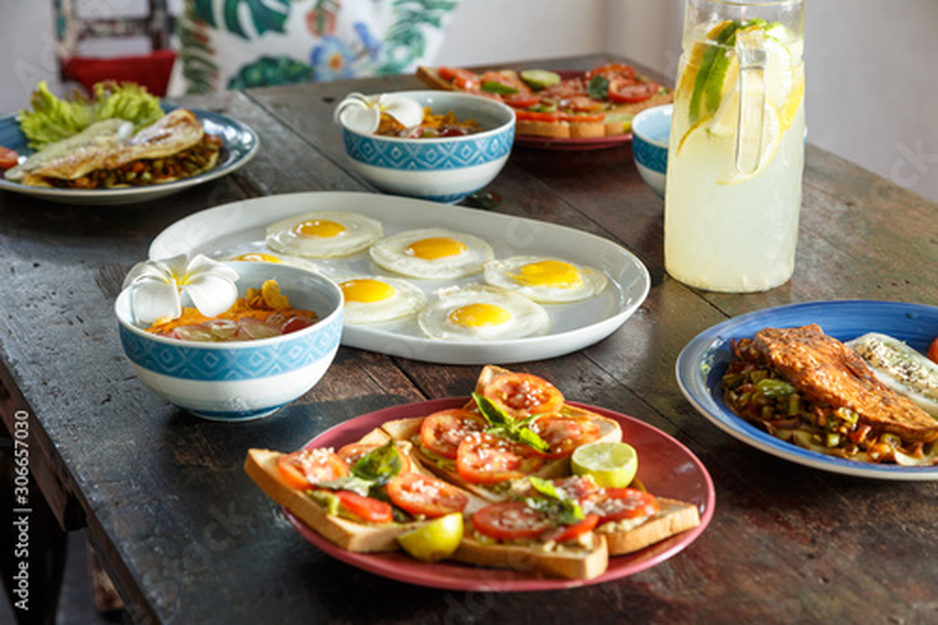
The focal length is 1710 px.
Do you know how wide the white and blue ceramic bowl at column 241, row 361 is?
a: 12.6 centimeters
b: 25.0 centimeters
a
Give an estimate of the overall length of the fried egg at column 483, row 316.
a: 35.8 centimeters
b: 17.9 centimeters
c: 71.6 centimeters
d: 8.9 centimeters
d
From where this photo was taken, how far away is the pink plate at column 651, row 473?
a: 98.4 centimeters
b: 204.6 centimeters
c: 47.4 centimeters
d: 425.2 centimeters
a
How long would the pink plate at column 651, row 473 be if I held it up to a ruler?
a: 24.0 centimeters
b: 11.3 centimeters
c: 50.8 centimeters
a
